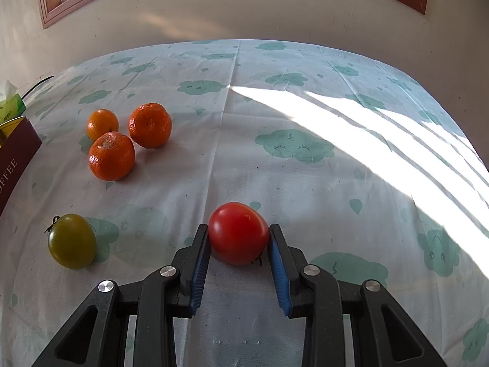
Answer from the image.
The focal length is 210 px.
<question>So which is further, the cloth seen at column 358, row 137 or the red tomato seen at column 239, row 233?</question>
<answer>The farther one is the cloth.</answer>
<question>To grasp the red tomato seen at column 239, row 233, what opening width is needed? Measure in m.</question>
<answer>About 0.033 m across.</answer>
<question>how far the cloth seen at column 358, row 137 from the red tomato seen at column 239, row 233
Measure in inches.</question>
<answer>Estimated: 6.7 in.</answer>
